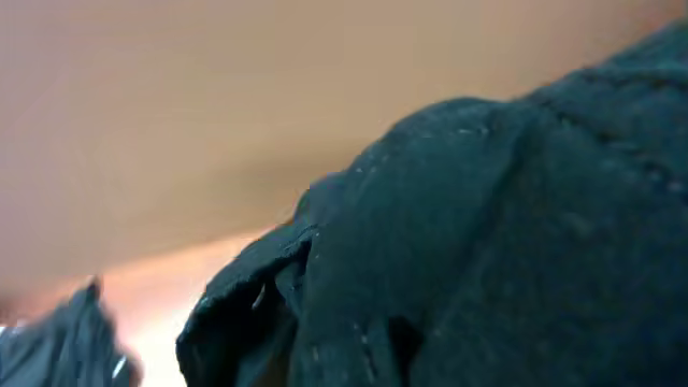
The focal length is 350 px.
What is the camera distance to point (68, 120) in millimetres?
383

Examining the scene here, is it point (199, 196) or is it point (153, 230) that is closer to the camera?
point (199, 196)

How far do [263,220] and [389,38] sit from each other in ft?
1.207

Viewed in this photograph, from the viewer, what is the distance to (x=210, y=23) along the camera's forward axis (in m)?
0.303

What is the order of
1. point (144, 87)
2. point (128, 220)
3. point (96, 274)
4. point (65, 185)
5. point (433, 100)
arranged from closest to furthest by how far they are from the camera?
point (144, 87)
point (433, 100)
point (65, 185)
point (128, 220)
point (96, 274)

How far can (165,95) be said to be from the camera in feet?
1.188

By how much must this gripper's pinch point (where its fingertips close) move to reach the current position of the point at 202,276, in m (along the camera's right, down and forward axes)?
(-0.242, 0.113, 0.514)

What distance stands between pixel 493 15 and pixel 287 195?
349 millimetres

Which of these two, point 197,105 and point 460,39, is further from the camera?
point 197,105

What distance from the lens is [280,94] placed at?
0.372 meters

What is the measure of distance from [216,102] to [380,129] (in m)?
0.190

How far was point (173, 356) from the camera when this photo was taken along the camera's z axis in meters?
0.547

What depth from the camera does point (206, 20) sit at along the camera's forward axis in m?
0.301

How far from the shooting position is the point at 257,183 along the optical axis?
1.638ft

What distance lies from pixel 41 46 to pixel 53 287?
67.1cm

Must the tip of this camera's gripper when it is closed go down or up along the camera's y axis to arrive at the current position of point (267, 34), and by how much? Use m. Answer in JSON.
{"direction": "up", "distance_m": 0.178}

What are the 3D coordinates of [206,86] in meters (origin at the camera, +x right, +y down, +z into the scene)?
(-0.137, -0.109, 0.357)

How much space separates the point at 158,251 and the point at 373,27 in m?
0.568

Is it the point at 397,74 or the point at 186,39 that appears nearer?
the point at 186,39

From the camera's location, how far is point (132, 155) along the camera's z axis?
1.428ft

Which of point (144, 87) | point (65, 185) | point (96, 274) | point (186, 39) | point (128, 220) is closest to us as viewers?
point (186, 39)

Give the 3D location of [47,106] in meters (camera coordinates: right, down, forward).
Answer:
(-0.309, -0.090, 0.365)

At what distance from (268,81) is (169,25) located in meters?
0.099

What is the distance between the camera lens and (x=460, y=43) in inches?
13.22

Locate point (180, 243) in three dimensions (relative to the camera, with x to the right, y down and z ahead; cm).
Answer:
(-29.4, 9.4, 63.6)

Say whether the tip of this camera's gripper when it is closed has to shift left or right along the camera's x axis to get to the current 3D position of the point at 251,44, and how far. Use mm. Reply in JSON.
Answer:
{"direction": "left", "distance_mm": 83}

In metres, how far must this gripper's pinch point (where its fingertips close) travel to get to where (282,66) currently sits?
0.301
